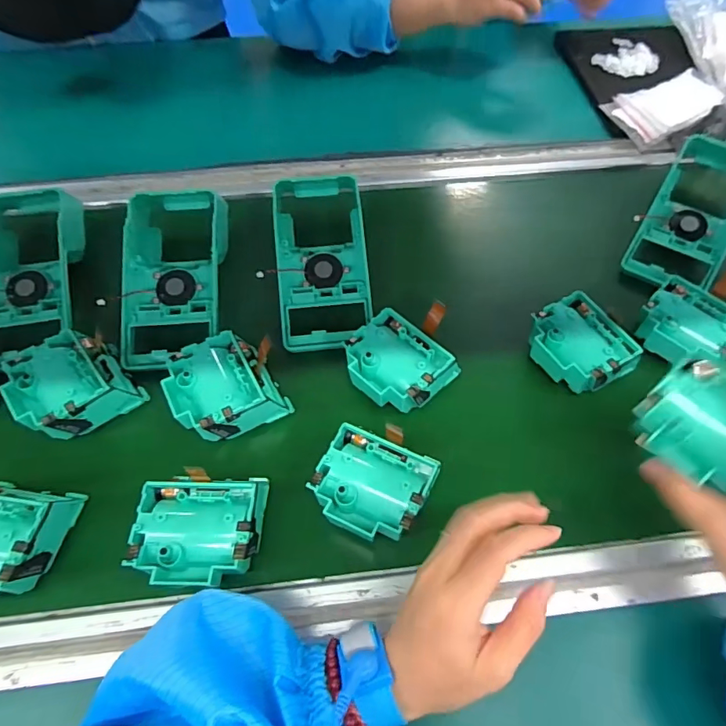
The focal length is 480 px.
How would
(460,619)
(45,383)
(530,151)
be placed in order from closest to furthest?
(460,619) < (45,383) < (530,151)

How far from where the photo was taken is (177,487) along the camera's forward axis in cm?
33.2

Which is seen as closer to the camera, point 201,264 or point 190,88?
point 201,264

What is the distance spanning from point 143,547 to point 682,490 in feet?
1.08

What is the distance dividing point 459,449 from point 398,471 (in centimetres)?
9.1

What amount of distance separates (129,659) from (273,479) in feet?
0.51

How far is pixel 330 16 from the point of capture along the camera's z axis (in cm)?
61.3

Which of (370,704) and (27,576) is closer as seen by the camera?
(370,704)

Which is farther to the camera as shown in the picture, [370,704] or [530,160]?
[530,160]

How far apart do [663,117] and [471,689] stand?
25.13 inches

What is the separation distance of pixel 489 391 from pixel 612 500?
0.13 m

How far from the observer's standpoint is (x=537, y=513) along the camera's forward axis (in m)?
0.25

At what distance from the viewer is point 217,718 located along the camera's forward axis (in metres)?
0.21

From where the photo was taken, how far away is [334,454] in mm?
327

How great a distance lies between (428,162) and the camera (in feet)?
1.86

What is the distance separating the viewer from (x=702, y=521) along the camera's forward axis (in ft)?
0.83

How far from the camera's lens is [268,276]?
1.408 ft

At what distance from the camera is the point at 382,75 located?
30.35 inches

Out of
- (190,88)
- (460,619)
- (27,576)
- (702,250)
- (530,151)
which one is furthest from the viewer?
(190,88)

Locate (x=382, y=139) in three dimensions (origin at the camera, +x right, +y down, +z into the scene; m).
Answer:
(0.033, -0.347, 0.776)

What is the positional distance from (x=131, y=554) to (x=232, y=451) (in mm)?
108

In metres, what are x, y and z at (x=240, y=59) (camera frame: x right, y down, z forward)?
(-0.179, -0.447, 0.756)

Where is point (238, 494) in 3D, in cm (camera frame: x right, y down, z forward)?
(-8.6, 9.2, 33.1)
